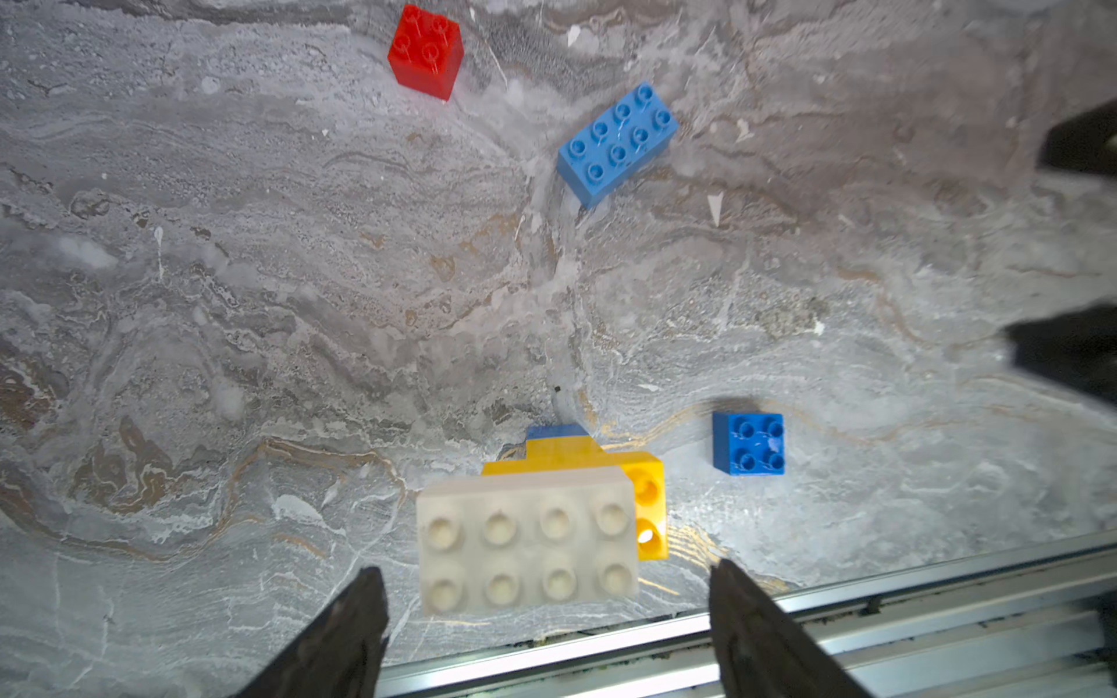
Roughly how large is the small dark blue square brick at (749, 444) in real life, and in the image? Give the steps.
Real span ≈ 3.1 cm
Endpoints: (749, 414), (749, 474)
Span in pixels = 474 − 414 = 60 px
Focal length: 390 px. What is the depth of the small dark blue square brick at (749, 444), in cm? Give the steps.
Depth = focal length × real span ÷ span in pixels = 390 × 3.1 ÷ 60 = 20.1 cm
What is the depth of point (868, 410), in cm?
23.7
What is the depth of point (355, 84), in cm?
23.1
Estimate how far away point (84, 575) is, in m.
0.214
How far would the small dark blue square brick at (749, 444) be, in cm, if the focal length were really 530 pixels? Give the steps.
Depth = focal length × real span ÷ span in pixels = 530 × 3.1 ÷ 60 = 27.4 cm
